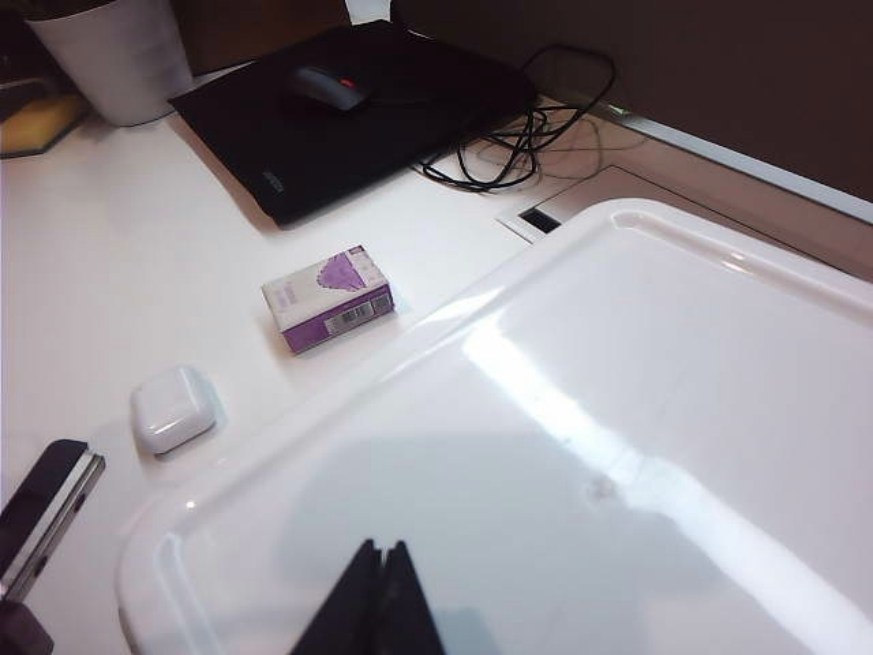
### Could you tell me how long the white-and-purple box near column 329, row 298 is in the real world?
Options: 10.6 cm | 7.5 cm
7.5 cm

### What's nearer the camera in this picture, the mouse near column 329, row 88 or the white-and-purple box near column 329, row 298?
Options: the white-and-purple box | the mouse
the white-and-purple box

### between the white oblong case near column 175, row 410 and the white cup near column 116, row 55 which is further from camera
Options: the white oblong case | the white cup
the white cup

